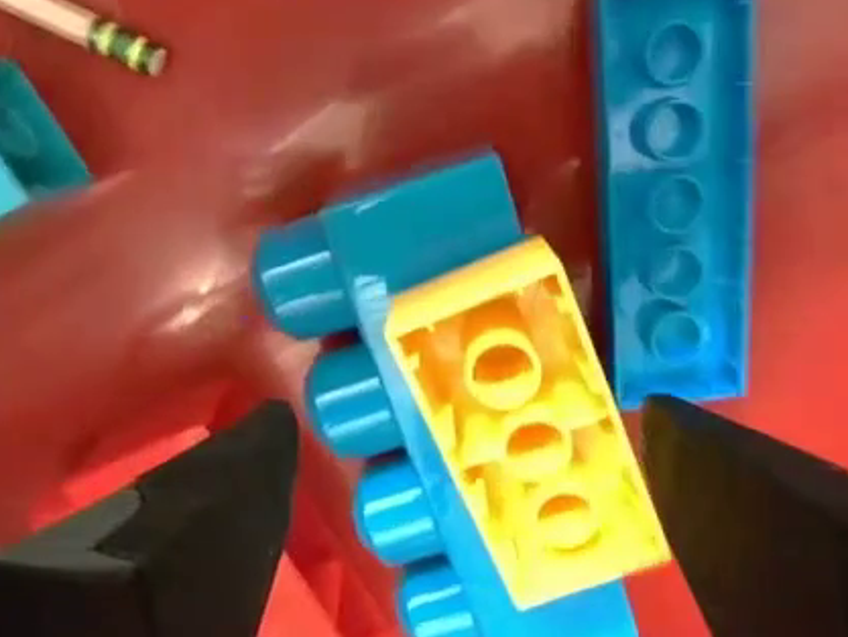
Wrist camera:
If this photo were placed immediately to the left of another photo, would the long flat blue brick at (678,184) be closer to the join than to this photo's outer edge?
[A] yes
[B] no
[A]

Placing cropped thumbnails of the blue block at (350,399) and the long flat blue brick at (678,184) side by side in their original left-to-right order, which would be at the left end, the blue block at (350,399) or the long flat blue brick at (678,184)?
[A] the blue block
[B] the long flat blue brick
[A]

